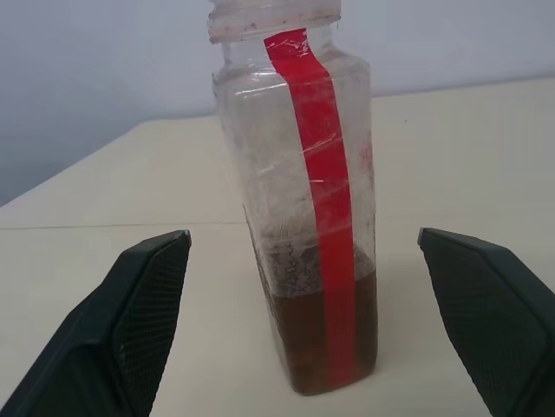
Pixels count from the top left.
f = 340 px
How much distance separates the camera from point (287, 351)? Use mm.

Approximately 141 millimetres.

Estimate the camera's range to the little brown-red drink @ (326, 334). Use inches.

Approximately 5.2 inches.

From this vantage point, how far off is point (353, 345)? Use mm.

Approximately 137 millimetres.

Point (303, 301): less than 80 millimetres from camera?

No.

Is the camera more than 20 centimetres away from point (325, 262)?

No.

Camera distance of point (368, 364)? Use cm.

Approximately 14.6 centimetres.

